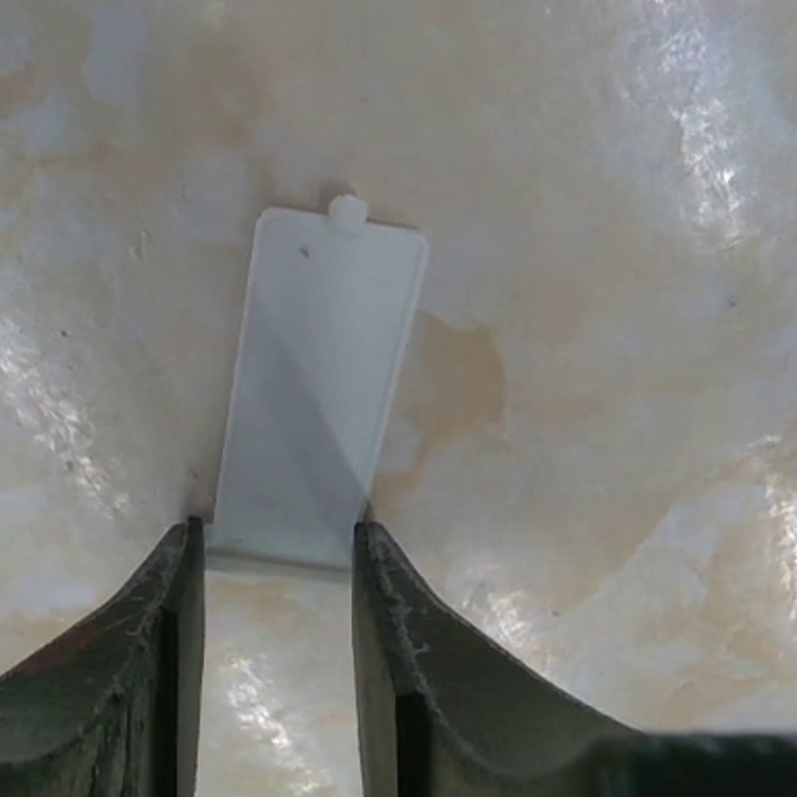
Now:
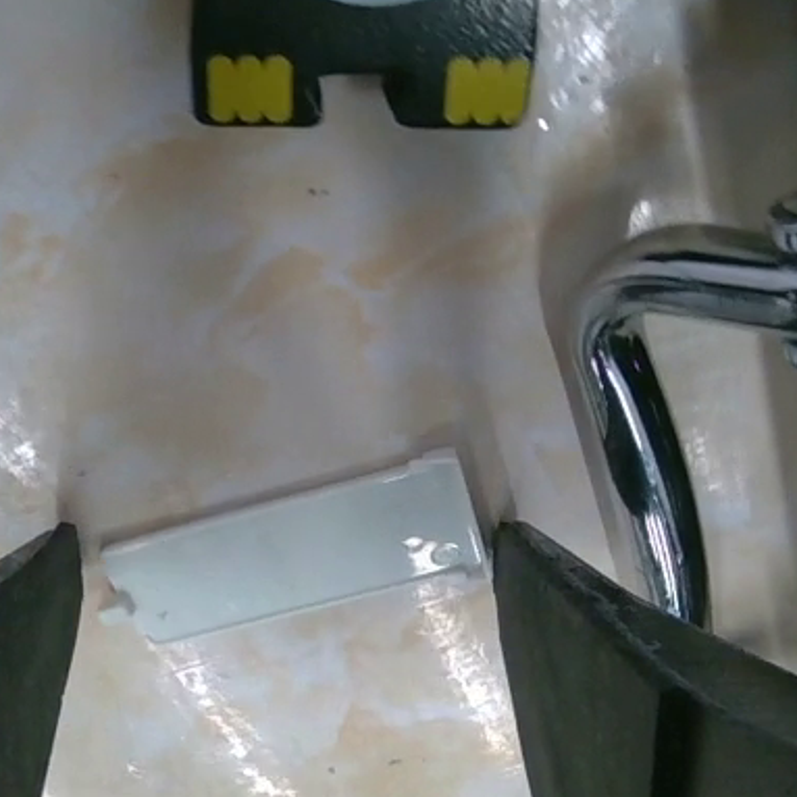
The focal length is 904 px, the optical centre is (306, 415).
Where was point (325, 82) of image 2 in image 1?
out of view
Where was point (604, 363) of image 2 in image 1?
out of view
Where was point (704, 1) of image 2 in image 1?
out of view
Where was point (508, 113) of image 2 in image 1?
out of view
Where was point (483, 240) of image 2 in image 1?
out of view
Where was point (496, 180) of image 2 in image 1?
out of view
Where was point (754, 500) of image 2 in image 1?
out of view
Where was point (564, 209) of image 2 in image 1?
out of view
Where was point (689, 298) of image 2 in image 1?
out of view
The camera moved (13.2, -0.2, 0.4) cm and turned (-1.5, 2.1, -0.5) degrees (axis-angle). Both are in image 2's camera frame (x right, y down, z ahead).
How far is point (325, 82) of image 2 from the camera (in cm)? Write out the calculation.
Same point in image 1: out of view, so can't triangulate
Depth ≈ 11.2 cm
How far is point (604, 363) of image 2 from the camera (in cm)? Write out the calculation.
Same point in image 1: out of view, so can't triangulate
Depth ≈ 12.3 cm
